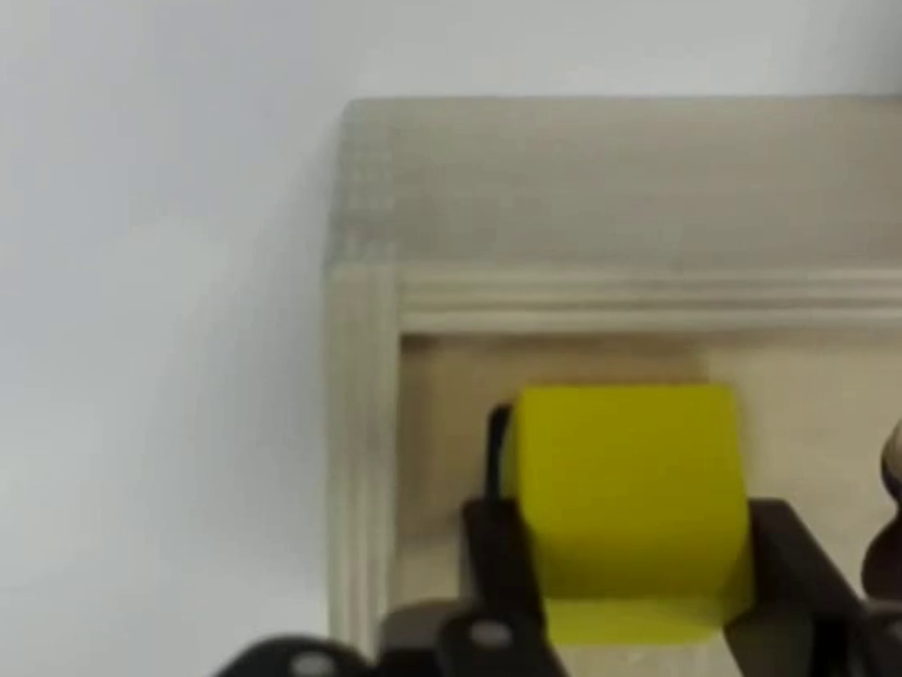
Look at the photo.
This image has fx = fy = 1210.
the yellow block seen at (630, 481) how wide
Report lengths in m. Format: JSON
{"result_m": 0.030}
